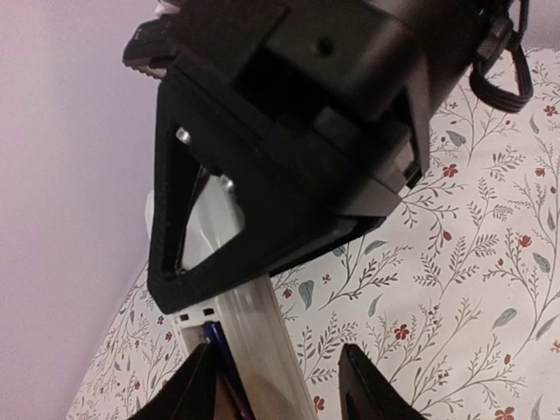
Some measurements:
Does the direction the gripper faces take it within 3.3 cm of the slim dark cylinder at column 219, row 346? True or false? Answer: true
